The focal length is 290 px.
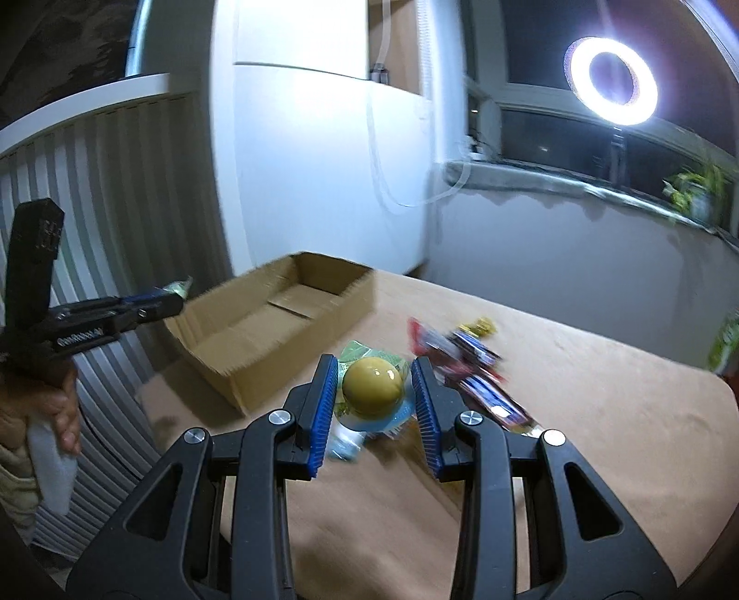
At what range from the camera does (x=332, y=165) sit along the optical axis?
495mm

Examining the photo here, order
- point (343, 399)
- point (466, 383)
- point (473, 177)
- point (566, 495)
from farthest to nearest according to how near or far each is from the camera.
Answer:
point (473, 177)
point (466, 383)
point (343, 399)
point (566, 495)

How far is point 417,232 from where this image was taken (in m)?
0.839

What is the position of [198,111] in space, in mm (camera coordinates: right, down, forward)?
(-248, -262, 294)

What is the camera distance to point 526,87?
1.002 m

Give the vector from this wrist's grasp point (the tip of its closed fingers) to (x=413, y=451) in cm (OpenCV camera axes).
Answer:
(3.6, 9.9, 8.7)

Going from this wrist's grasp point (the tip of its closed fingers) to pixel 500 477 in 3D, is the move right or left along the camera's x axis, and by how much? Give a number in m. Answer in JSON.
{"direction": "right", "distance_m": 0.028}

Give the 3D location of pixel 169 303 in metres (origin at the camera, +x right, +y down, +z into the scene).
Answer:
(-0.152, 0.008, 0.177)

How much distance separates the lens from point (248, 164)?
35.5 centimetres

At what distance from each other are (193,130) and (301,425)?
462mm

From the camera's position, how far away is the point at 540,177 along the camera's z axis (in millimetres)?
619

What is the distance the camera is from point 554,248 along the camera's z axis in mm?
663

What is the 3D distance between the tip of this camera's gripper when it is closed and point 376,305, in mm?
302

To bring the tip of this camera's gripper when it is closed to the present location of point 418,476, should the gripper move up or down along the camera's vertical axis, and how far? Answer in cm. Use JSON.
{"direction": "down", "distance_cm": 11.1}

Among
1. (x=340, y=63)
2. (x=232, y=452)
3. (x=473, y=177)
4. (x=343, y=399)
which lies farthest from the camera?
(x=473, y=177)

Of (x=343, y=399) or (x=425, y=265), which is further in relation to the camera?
(x=425, y=265)

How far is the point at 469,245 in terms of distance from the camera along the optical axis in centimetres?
82.9

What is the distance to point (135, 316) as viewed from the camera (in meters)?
0.144

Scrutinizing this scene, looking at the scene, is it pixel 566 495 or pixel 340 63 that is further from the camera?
pixel 340 63

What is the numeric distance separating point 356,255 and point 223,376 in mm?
457

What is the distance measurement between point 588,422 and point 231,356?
42.0 centimetres

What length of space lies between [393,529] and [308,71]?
603 mm

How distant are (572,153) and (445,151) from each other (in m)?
0.842

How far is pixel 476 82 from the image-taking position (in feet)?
3.732

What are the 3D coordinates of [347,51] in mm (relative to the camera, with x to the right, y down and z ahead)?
(-46, -478, 411)

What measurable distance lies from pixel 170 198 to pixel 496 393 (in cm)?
52.4

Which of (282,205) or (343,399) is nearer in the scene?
(343,399)
